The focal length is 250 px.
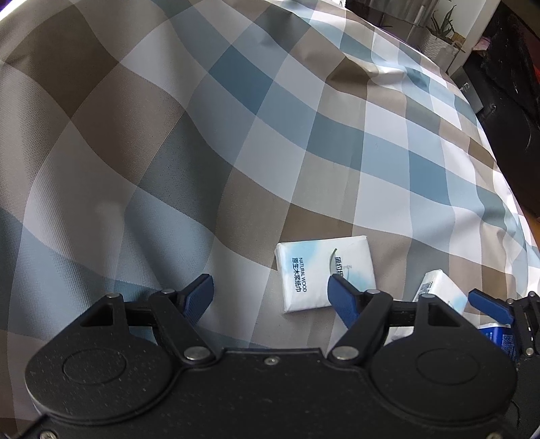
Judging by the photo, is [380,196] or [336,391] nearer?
[336,391]

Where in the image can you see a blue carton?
(500,338)

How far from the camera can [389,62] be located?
0.341m

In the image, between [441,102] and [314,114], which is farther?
[441,102]

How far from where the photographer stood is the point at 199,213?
0.498ft

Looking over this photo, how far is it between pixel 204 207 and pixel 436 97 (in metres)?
0.427

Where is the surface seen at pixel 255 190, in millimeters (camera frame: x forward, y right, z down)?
(203, -13, -24)

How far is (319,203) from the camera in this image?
22.5 cm

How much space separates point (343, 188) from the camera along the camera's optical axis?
0.234m

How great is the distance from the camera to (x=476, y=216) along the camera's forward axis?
0.236 m

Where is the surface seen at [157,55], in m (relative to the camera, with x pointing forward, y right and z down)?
(0.130, -0.077, -0.111)

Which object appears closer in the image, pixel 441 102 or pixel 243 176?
pixel 243 176

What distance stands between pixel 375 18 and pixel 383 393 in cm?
111.0

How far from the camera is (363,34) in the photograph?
13.64 inches

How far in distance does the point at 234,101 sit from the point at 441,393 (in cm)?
22.9

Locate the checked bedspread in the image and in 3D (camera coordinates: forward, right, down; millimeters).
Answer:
(236, 135), at (198, -29, -69)

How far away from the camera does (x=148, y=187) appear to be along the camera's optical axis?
134 millimetres

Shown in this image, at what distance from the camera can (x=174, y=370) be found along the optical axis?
0.053 m

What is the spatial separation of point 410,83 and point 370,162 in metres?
0.216
